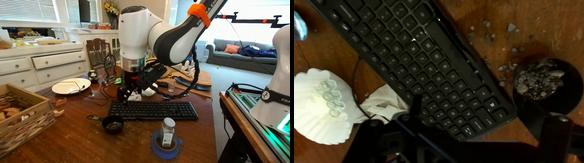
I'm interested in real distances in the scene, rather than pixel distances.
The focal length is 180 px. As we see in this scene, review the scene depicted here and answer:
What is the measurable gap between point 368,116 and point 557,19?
327mm

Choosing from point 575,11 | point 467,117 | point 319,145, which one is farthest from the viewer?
point 319,145

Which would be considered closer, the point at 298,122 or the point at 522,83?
the point at 522,83

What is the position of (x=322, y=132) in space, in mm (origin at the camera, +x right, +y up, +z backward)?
(-215, -95, -327)

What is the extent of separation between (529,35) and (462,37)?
0.291 feet

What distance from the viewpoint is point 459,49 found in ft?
0.792

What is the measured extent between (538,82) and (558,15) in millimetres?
90

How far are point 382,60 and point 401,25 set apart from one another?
0.060 m

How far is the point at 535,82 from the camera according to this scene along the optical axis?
0.849 feet

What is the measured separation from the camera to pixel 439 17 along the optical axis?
230 mm

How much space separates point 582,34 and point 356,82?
346mm

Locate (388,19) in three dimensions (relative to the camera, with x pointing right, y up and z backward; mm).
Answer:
(-67, 83, -235)

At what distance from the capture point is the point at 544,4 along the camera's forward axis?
21.6 centimetres

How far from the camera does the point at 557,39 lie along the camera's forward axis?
233 mm

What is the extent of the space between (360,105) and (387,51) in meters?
0.129

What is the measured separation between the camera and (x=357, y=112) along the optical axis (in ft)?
1.033

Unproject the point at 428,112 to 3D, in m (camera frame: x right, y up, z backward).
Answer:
(-0.018, -0.051, -0.289)

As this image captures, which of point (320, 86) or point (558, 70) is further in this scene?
point (320, 86)

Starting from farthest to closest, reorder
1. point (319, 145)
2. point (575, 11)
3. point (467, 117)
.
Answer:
point (319, 145) > point (467, 117) > point (575, 11)

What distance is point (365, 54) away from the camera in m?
0.262

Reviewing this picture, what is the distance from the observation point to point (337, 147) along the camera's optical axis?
0.408 metres

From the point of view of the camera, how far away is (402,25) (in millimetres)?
238

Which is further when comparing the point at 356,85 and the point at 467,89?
the point at 356,85
